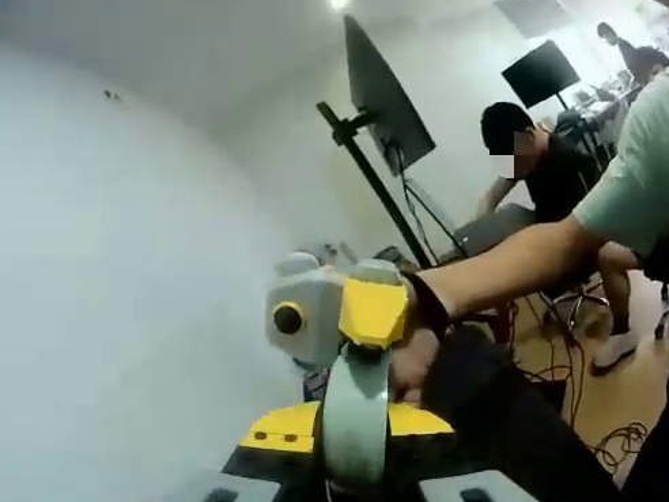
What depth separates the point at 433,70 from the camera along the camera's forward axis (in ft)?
6.528

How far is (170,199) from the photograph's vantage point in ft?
3.554

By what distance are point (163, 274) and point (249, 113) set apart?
177.1 centimetres

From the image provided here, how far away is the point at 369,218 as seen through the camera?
2235 mm

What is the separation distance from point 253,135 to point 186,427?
2.132 m

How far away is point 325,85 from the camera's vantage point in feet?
6.768

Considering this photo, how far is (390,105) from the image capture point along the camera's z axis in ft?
1.868

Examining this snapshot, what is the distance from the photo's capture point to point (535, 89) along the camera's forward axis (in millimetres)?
1559

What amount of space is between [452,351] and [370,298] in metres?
0.569

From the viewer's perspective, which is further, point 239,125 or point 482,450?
point 239,125

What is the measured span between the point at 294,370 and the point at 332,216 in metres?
1.337

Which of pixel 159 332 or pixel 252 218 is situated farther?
pixel 252 218

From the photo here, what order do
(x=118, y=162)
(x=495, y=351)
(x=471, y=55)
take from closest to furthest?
(x=495, y=351) < (x=118, y=162) < (x=471, y=55)

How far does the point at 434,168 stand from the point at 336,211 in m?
0.857

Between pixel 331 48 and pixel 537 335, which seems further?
pixel 331 48

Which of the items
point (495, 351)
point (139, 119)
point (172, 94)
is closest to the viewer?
point (495, 351)

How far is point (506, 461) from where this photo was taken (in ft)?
0.825

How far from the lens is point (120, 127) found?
942mm

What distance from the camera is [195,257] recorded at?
1028mm

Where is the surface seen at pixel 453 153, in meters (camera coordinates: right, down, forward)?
(0.949, -0.808, 2.106)

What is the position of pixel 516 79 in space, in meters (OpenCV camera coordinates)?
(1.385, -1.381, 1.630)

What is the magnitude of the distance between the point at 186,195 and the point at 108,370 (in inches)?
37.99

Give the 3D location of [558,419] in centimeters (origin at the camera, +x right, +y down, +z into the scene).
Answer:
(30.5, 22.2, 25.2)
